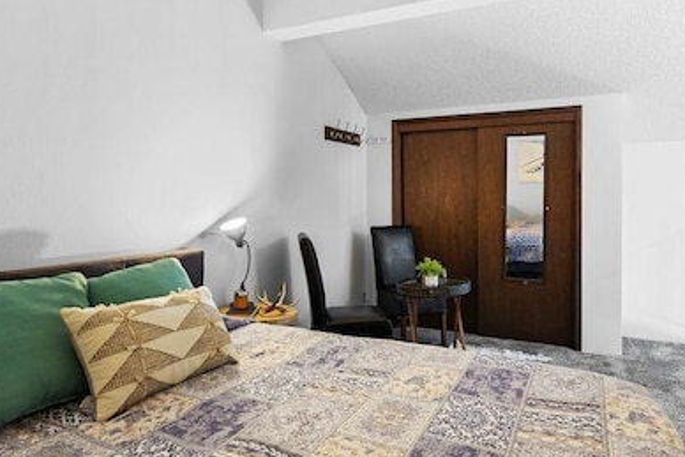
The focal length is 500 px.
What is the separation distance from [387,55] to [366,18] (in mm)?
981

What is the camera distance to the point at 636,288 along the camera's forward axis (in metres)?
4.66

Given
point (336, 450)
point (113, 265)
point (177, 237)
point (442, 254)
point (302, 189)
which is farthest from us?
point (442, 254)

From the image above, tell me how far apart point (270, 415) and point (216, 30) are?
2225 millimetres

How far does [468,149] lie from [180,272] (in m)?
3.14

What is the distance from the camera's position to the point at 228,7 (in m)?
2.87

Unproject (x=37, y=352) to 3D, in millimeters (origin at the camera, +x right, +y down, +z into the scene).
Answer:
(-860, 346, 1389)

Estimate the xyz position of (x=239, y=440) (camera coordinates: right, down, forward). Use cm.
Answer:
(-26, 53, 126)

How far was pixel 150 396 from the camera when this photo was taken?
4.98 ft

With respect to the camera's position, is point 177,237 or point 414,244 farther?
point 414,244

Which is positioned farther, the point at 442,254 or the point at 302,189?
the point at 442,254

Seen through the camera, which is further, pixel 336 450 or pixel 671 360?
pixel 671 360

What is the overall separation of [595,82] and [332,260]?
244cm

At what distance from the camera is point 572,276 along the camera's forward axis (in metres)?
4.09

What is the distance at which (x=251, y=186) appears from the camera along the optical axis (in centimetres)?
316

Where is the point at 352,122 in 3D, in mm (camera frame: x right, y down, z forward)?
(83, -980, 4503)

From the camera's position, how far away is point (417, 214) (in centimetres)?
473

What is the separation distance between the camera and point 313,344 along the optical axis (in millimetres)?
2062

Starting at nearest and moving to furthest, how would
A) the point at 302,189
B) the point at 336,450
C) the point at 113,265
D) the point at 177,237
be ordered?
the point at 336,450 < the point at 113,265 < the point at 177,237 < the point at 302,189

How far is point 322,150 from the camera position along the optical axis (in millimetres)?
3965

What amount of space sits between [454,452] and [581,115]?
11.4 ft

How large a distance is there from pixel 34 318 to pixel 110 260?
727mm

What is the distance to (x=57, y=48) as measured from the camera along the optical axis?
1.98 meters
